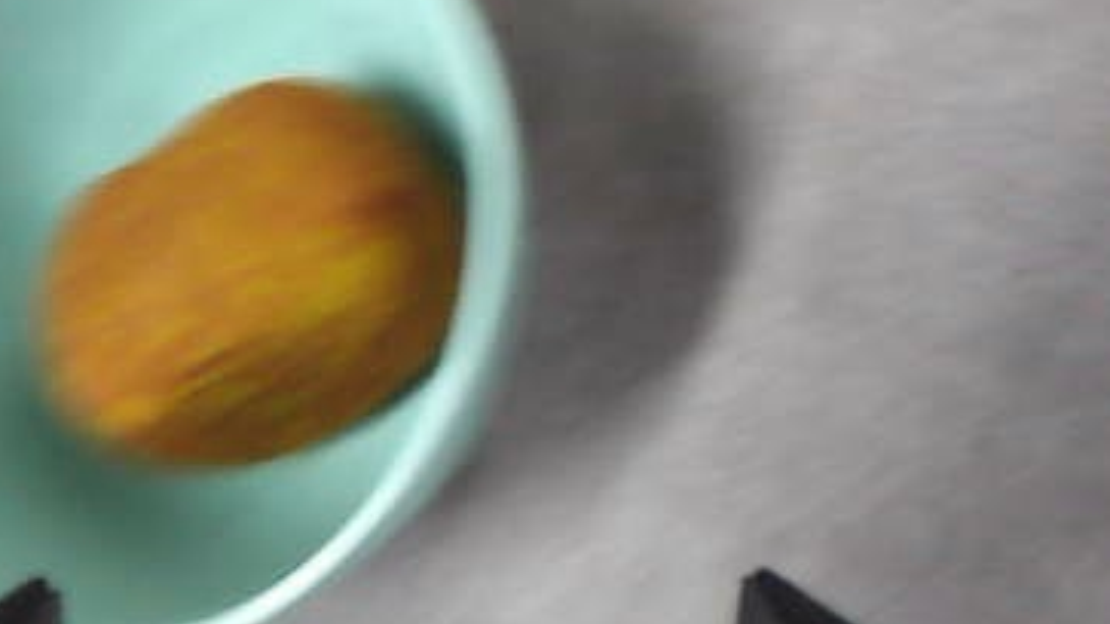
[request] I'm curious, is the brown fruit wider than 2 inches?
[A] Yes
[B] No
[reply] [A] Yes
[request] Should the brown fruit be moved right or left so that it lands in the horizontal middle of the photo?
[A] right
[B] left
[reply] [A] right
